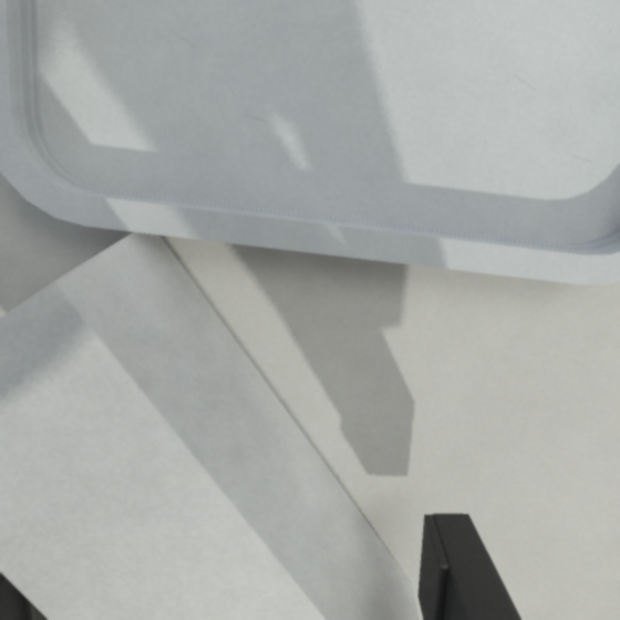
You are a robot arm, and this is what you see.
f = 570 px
the block at (166,464) depth estimate	7.7 cm
pixel (582,404) depth estimate	12.0 cm
pixel (590,560) depth estimate	13.3 cm
